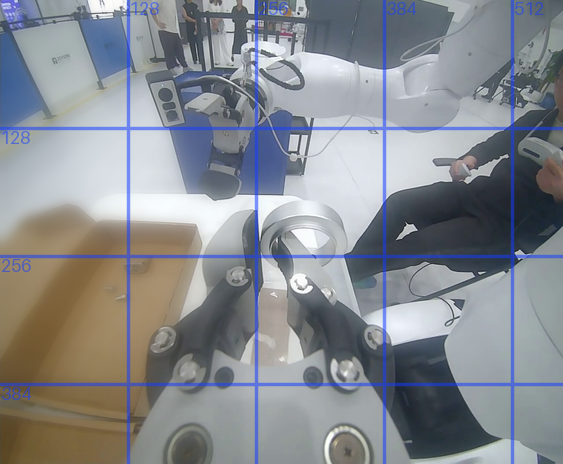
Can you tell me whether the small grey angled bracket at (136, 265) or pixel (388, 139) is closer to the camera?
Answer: The small grey angled bracket at (136, 265)
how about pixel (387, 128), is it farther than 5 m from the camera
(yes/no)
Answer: No
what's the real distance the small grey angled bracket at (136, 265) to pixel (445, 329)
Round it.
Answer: 0.96 m
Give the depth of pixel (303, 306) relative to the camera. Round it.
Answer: 0.08 m
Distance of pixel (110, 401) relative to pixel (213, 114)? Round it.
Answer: 0.43 m
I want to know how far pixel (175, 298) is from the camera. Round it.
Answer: 0.35 m
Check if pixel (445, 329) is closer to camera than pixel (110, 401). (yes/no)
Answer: No
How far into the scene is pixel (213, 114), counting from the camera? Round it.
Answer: 0.27 m
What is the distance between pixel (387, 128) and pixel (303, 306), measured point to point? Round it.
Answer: 3.77 m
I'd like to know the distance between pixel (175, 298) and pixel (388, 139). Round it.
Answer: 3.30 m
